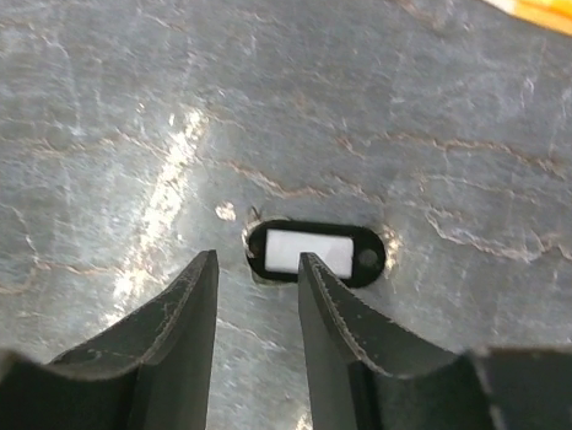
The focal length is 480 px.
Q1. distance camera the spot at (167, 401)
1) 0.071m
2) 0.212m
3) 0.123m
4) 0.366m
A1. 1)

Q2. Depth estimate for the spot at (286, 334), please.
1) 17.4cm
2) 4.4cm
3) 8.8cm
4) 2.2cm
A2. 1)

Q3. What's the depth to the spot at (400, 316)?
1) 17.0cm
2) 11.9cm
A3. 1)

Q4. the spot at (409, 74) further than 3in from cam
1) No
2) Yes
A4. 2)

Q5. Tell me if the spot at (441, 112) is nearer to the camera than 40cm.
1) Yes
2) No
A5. 1)

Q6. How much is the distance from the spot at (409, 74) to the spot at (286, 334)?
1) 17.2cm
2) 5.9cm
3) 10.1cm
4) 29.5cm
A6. 3)

